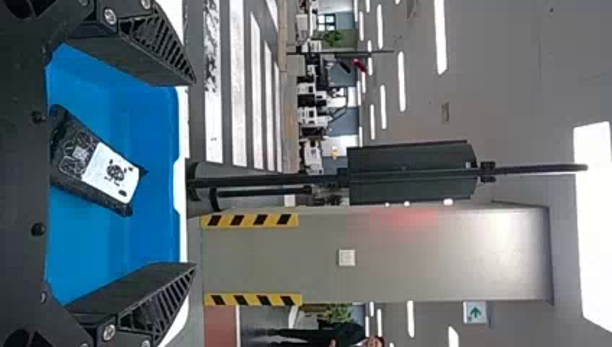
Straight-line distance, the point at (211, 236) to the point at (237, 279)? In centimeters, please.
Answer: The vector from the point at (211, 236) to the point at (237, 279) has a length of 40.2 cm.
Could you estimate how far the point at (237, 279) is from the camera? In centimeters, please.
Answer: Seen from the camera, the point at (237, 279) lies at a depth of 248.5 cm.
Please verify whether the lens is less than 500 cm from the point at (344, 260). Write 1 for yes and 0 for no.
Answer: 1
